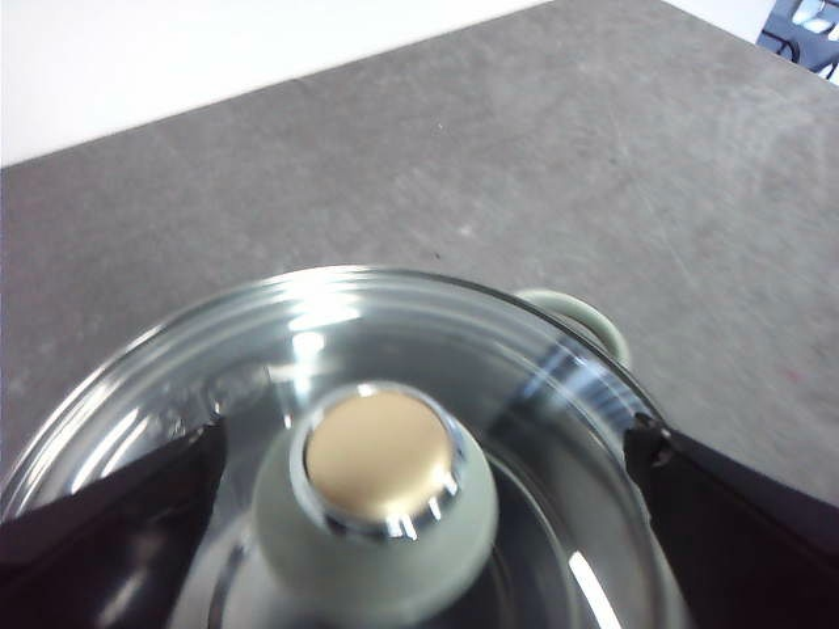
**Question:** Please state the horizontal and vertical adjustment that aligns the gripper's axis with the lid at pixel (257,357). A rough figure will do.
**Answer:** left: 0.07 metres, down: 0.03 metres

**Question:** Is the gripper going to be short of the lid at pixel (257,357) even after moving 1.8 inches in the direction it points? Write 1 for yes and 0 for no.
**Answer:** 1

